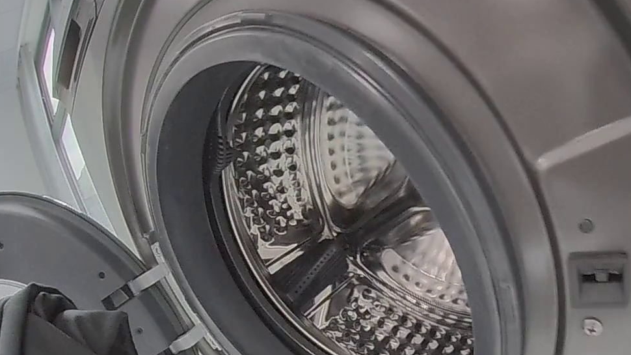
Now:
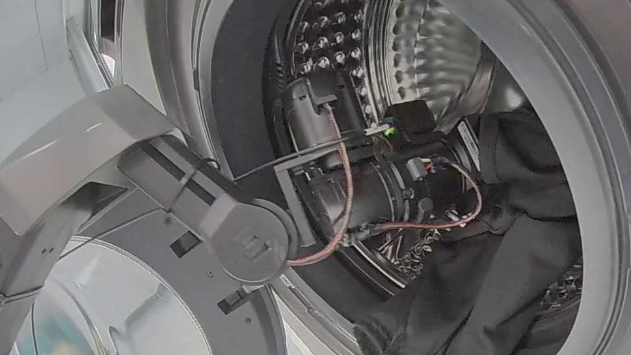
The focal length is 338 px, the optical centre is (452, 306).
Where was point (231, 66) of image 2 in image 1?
[176, 135]
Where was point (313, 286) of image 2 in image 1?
[240, 348]
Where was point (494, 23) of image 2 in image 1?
[393, 134]
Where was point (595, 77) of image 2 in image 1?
[468, 177]
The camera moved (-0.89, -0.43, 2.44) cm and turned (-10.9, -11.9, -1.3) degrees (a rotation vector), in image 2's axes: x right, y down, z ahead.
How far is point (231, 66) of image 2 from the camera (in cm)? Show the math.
Same point in image 1: (176, 135)
Lens distortion: too large to triangulate
Depth ≈ 16.9 cm
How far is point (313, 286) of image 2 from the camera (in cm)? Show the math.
Same point in image 1: (240, 348)
Lens distortion: too large to triangulate
Depth ≈ 31.9 cm
